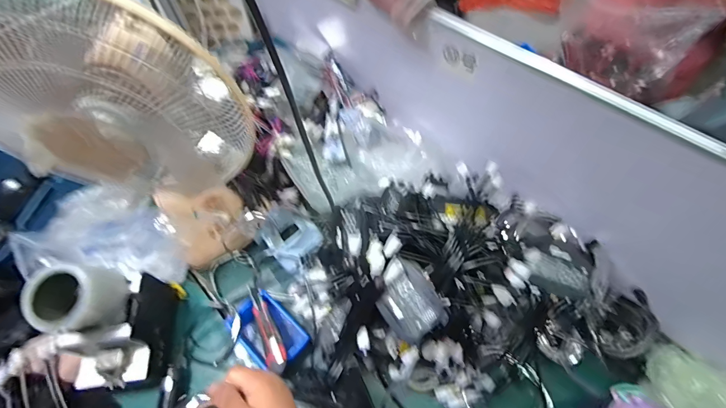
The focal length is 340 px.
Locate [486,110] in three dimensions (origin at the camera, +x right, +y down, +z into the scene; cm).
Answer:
(27.9, -21.0, 77.9)

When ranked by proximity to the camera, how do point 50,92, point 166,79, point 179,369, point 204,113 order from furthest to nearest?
point 179,369
point 204,113
point 166,79
point 50,92

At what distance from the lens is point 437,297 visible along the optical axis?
534 mm

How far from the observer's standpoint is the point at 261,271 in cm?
77.5

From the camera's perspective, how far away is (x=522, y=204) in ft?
1.951

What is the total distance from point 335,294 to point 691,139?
0.578m

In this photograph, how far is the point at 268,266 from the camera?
30.62 inches

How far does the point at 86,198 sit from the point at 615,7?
1341 millimetres

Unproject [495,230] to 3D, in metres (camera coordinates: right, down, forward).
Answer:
(0.212, 0.043, 0.552)

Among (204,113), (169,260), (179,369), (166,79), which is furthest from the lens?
(169,260)

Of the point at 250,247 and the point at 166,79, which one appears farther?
the point at 250,247

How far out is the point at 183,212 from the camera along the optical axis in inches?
32.35

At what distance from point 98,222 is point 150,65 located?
457mm

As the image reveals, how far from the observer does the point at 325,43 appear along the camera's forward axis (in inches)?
33.38

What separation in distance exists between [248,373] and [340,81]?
0.674 m

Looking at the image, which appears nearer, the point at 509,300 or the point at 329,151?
the point at 509,300

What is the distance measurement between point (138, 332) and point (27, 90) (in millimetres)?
504

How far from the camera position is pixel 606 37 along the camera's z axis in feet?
2.894

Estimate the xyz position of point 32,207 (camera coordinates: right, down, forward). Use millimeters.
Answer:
(-718, 8, 748)

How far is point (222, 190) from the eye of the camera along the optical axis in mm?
835

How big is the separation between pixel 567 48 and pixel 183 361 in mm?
1149

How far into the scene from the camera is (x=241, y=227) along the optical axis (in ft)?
2.527
